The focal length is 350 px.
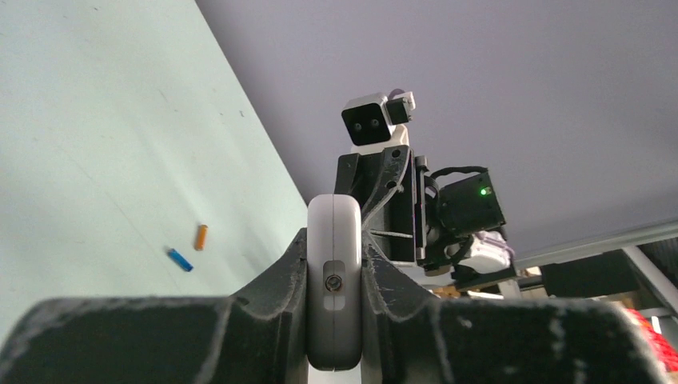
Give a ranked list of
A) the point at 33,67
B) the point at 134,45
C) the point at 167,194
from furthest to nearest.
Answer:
the point at 134,45 > the point at 167,194 > the point at 33,67

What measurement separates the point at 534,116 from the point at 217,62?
702 millimetres

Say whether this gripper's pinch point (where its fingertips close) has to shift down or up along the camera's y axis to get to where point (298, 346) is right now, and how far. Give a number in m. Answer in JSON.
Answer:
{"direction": "down", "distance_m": 0.022}

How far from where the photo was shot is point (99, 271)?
16.00 inches

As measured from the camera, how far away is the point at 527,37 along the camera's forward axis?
0.68 metres

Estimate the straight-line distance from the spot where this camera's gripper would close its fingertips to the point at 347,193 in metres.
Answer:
0.15

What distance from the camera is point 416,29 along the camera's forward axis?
0.73m

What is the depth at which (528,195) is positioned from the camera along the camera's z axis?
803 mm

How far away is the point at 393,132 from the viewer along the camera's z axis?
13.05 inches

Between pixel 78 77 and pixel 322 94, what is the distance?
49.0 cm

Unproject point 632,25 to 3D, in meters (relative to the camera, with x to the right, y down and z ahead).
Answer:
(0.538, -0.309, 0.630)

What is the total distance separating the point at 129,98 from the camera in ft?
1.72

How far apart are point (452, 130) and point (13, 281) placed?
770 mm

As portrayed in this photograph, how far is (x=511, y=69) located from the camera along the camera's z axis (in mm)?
709

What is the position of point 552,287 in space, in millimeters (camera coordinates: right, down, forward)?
(574, 260, 931)

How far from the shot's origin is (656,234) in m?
0.75

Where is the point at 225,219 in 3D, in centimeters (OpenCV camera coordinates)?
(-21.0, 4.9, 61.8)

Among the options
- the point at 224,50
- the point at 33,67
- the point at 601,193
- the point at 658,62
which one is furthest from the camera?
the point at 224,50

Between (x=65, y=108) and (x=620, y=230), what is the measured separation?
106.8 cm

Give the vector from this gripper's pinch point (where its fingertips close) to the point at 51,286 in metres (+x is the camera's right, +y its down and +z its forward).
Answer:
(-0.307, 0.080, 0.213)

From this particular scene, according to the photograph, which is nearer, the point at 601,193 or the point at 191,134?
the point at 191,134

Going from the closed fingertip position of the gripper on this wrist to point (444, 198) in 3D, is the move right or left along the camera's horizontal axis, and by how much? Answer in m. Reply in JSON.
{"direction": "right", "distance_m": 0.105}

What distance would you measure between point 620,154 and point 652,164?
65mm

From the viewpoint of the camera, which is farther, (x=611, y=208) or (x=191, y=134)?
(x=611, y=208)

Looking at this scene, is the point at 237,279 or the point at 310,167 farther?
the point at 310,167

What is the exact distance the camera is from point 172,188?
0.54m

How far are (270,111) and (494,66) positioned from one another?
53.3cm
